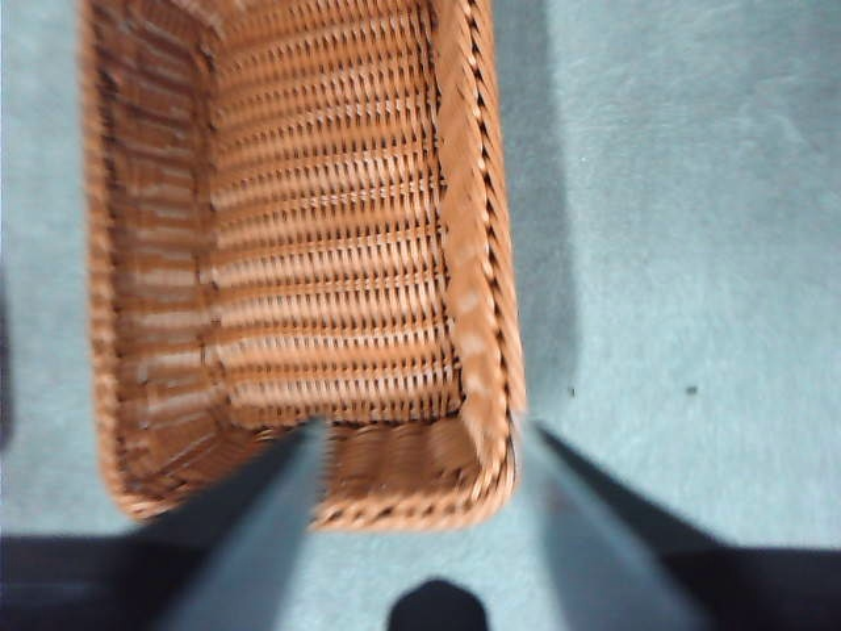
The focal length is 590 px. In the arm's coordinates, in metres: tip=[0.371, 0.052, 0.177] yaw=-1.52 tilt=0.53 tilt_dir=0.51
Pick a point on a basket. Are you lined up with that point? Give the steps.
Basket: at (304, 251)
Where the gripper would land: (489, 405)
Offset right in the image ≈ -0.103 m
Offset up in the image ≈ 0.072 m
Image right, in the arm's axes = (cos(yaw), sin(yaw)) = (cos(-1.52), sin(-1.52)) = (0.051, -0.999)
Image up, in the arm's axes = (-sin(yaw), cos(yaw)) = (0.999, 0.051)
Move = offset right * image right + offset up * image up = -0.103 * (0.051, -0.999) + 0.072 * (0.999, 0.051) = (0.067, 0.107) m
Target = tip + move = (0.371, 0.052) + (0.067, 0.107) = (0.438, 0.159) m
Length of the move = sqrt(0.067^2 + 0.107^2) = 0.126 m
Lined up (within 0.02 m)? 0.126 >= 0.02, so no
